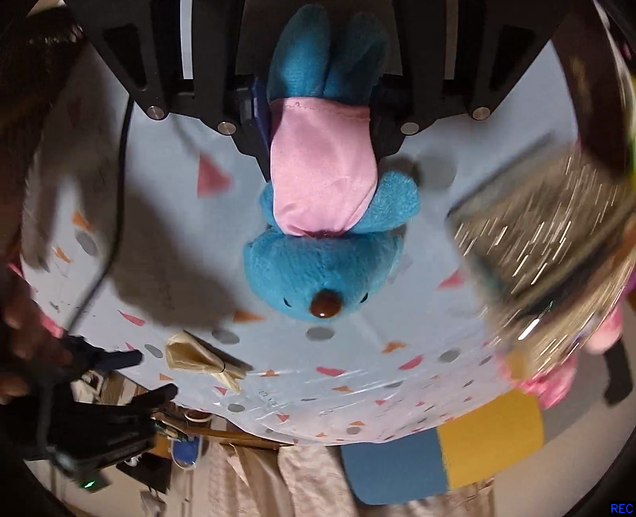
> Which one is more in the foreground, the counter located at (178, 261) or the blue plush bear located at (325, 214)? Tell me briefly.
The blue plush bear.
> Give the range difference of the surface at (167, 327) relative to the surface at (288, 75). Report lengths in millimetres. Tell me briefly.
Estimated 148 mm.
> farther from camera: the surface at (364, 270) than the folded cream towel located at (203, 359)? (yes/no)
no
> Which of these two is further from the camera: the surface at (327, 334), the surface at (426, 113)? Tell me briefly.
I'd go with the surface at (327, 334).
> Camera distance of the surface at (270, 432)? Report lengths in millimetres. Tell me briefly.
About 556 mm.
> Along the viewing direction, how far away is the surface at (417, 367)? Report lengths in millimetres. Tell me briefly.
294 mm, roughly.
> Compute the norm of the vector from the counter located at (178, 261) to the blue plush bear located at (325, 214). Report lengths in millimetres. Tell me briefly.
Best guess: 133 mm.
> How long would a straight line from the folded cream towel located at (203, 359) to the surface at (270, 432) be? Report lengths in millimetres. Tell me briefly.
~548 mm
